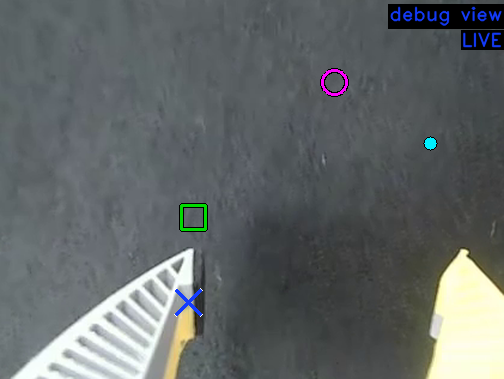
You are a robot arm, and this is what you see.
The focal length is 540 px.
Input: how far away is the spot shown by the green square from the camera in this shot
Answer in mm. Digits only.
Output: 144
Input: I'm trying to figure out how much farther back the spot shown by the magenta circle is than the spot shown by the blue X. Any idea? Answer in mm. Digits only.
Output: 29
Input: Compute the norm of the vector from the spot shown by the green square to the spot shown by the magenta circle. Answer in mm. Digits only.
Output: 51
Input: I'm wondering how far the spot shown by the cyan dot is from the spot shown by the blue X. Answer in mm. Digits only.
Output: 74
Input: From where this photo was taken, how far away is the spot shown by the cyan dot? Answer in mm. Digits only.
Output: 141
